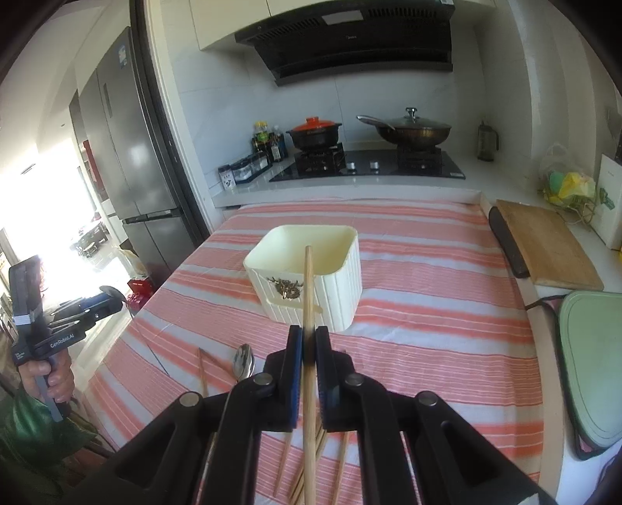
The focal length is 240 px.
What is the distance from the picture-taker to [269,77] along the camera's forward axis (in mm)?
1003

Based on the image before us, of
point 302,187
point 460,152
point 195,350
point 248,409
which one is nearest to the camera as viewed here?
point 248,409

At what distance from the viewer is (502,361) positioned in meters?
0.248

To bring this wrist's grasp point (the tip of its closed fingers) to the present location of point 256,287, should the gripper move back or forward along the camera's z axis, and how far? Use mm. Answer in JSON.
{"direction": "forward", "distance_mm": 244}

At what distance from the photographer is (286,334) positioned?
0.392 m

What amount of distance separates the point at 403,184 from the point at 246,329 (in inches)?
23.69

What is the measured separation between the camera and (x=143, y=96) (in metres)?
0.607

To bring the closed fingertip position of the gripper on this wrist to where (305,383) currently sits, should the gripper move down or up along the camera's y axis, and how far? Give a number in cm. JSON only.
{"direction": "down", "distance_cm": 2.2}

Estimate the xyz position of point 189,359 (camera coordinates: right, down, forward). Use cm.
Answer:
(-21.6, 16.8, 38.2)

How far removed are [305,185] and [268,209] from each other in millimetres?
156

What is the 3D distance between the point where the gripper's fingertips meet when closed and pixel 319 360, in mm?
33

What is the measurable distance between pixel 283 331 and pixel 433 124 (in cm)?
86.3

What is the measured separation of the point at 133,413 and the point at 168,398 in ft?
0.298

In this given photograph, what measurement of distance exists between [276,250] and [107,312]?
0.302m

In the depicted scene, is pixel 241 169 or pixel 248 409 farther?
pixel 241 169

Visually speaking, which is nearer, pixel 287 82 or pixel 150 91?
pixel 150 91

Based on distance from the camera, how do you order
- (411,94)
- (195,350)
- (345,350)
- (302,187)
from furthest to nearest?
1. (411,94)
2. (302,187)
3. (195,350)
4. (345,350)

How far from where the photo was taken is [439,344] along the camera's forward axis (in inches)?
12.16

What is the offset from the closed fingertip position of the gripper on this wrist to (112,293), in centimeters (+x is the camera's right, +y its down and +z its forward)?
(-24.0, -0.6, 9.1)

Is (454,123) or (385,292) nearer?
(385,292)

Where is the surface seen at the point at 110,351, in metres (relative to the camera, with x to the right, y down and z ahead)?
(-0.484, 0.206, 0.416)

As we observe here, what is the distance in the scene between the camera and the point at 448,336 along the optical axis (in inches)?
12.33

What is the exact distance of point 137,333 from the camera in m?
0.456

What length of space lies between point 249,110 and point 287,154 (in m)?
0.349

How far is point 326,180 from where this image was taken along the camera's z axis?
793 millimetres

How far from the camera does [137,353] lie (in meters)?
0.406

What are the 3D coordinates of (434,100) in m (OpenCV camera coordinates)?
(0.622, -0.818, 0.820)
